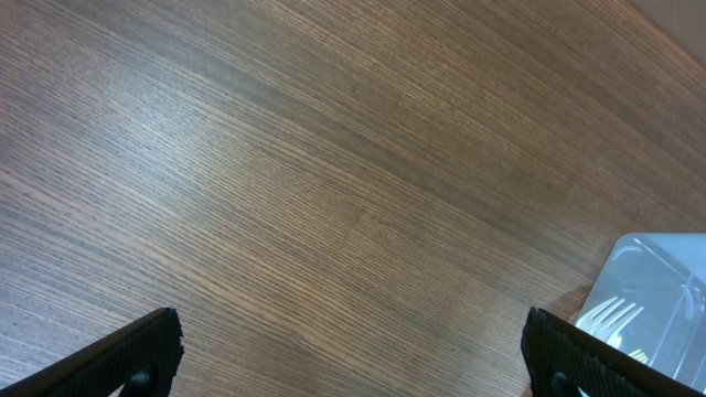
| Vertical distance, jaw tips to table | 14.9 cm. |
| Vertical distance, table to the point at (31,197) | 0.0 cm. |
